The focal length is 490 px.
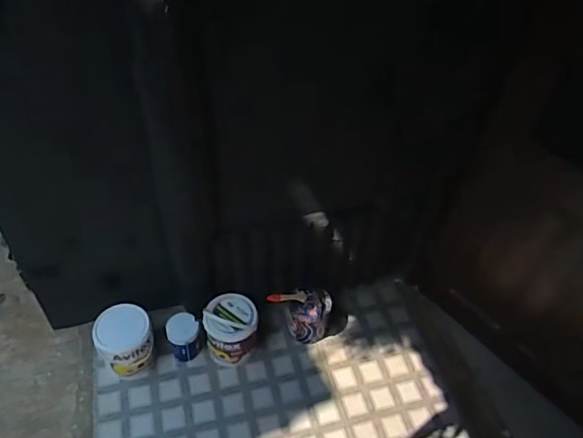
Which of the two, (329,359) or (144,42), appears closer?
(144,42)

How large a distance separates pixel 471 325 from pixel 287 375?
0.807 meters

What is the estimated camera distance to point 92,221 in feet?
4.944

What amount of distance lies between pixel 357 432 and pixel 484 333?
0.709 meters

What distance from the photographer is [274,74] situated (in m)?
2.080

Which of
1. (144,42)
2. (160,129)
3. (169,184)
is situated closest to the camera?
(144,42)

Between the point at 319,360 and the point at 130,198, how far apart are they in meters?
0.898

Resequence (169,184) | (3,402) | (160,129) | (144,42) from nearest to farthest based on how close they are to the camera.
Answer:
(144,42) < (160,129) < (169,184) < (3,402)

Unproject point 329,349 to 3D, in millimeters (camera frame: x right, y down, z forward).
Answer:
(144, 493, 1839)

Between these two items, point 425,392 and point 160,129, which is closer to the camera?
point 160,129

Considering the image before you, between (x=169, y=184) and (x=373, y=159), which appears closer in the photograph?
(x=169, y=184)

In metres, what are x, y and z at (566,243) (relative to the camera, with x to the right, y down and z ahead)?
(0.819, 0.073, 1.471)

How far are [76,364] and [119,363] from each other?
0.212m

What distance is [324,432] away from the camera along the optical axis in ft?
5.344

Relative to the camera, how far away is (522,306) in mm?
1795

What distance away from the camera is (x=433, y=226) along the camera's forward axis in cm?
184.1

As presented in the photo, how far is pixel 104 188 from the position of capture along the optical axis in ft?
4.661

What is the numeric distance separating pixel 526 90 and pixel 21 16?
1226 millimetres

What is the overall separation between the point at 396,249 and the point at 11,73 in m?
1.461

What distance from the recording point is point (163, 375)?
1.699m

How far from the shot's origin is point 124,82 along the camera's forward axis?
1203mm

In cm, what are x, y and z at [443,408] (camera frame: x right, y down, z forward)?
(53.5, 66.6, 172.2)

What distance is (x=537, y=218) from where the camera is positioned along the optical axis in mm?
1510
